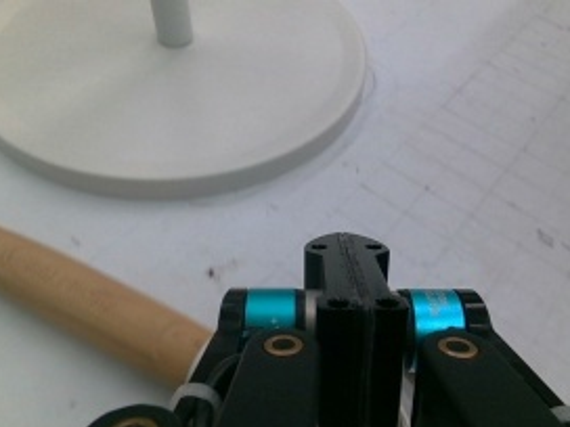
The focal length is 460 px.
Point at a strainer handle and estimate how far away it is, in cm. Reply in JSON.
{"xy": [66, 294], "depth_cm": 15.0}
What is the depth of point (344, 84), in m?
0.236
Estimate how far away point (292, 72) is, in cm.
23.7
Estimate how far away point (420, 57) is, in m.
0.272
